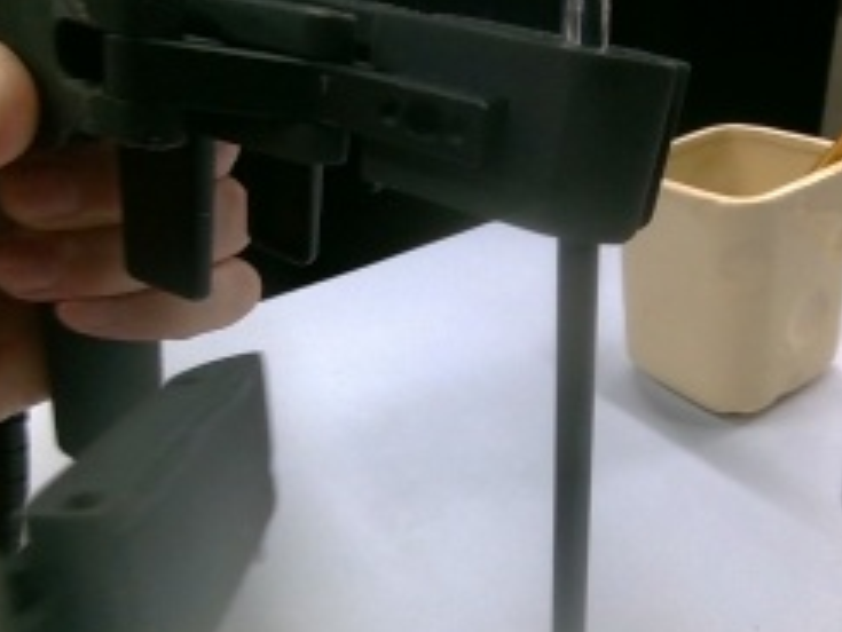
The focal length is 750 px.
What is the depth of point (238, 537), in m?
0.089
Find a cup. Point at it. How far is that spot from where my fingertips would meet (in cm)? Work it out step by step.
Where the fingertips would meet: pixel (555, 388), depth ≈ 11.2 cm
Cup: pixel (744, 259), depth ≈ 29.7 cm
Forward = object depth - fingertip depth = 29.7 - 11.2 = 18.5 cm
Right of the fingertips ≈ 8.9 cm
Down from the fingertips ≈ -4.1 cm
Distance = √(forward² + right² + down²) = √(18.5² + 8.9² + (-4.1)²) = 20.9 cm
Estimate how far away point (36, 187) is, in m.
0.129
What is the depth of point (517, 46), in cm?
9.2
